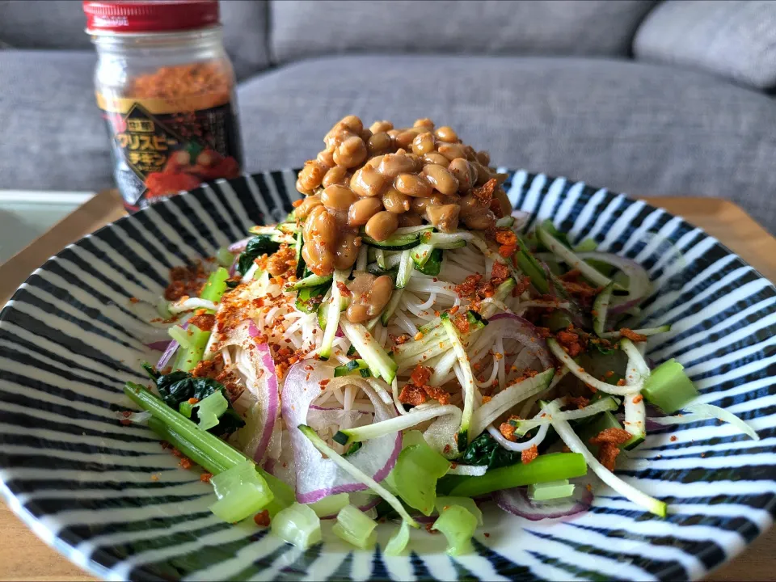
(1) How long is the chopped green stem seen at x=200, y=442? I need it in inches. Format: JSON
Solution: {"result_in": 2.2}
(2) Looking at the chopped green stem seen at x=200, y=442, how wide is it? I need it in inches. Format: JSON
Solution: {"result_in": 0.3}
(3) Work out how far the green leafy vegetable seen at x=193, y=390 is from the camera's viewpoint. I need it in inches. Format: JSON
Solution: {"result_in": 10.0}
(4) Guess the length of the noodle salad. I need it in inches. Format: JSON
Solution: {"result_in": 7.0}
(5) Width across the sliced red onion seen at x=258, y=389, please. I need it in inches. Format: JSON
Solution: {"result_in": 0.6}
